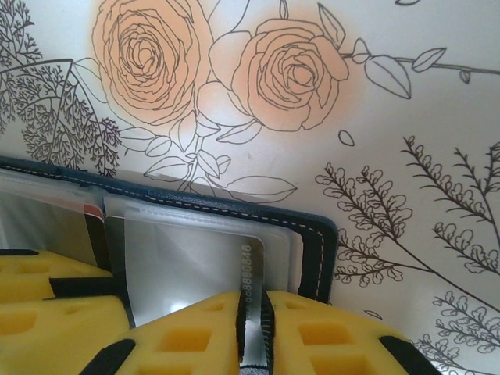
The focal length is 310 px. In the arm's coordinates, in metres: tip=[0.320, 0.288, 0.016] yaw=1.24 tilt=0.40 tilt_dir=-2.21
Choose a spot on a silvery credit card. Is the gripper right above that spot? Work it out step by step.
Silvery credit card: at (195, 266)
Spot straight below the gripper: (257, 301)
Error right in the picture ~ -0.020 m
Error up in the picture ~ 0.010 m
Picture right, in the arm's axes = (cos(yaw), sin(yaw)) = (cos(1.24), sin(1.24)) = (0.325, 0.946)
Picture up, in the arm's axes = (-sin(yaw), cos(yaw)) = (-0.946, 0.325)
Move = error right * picture right + error up * picture up = -0.020 * (0.325, 0.946) + 0.010 * (-0.946, 0.325) = (-0.016, -0.016) m
New position = tip + move = (0.320, 0.288) + (-0.016, -0.016) = (0.304, 0.272) m
Length of the move = sqrt((-0.016)**2 + (-0.016)**2) = 0.023 m
Lined up (within 0.02 m)? 0.023 >= 0.02, so no
